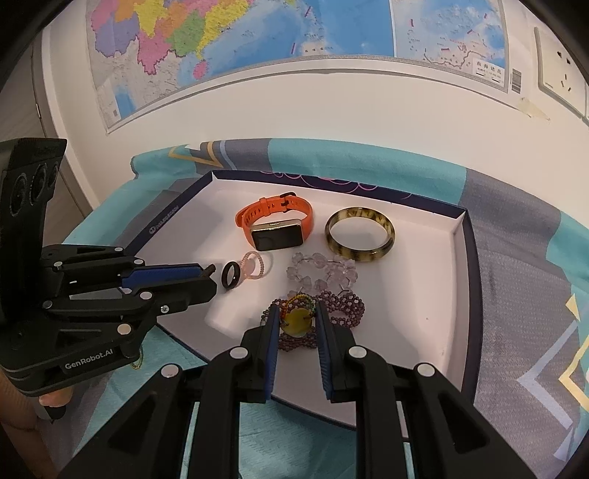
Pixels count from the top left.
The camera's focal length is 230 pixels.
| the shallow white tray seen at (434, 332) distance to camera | 5.0 inches. |
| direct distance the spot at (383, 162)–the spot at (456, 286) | 6.3 inches. |
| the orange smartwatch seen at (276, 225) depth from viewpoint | 7.0 inches. |
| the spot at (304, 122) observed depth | 10.1 inches. |
